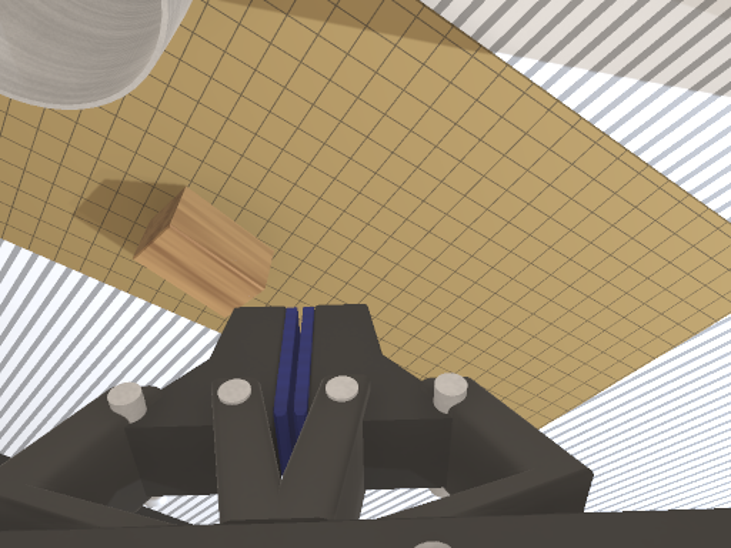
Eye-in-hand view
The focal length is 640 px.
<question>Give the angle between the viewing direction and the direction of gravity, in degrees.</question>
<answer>44 deg</answer>
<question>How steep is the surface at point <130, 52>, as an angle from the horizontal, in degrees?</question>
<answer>89 deg</answer>
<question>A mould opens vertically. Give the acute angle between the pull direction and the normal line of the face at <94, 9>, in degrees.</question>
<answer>86 deg</answer>
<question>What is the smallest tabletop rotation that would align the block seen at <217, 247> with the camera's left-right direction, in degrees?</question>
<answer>46 deg</answer>
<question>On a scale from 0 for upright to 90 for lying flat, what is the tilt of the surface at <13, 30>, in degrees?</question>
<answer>1 deg</answer>
